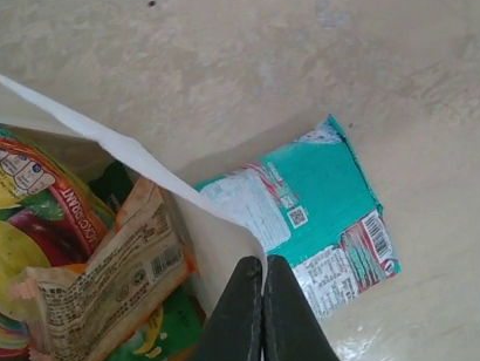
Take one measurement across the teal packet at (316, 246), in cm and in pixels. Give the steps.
Actual size ≈ 12.0 cm
Opposite edges: (268, 154), (346, 302)
Size in the image = √((346 − 268)² + (302 − 154)²) = 167 px
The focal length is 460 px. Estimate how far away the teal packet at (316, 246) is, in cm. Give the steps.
Depth = focal length × actual size / size in the image = 460 × 12.0 / 167 = 33.1 cm
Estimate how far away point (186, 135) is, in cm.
34.4
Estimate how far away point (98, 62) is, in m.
0.34
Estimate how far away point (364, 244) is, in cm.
32.9
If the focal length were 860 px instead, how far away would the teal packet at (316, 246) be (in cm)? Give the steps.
Depth = focal length × actual size / size in the image = 860 × 12.0 / 167 = 61.8 cm
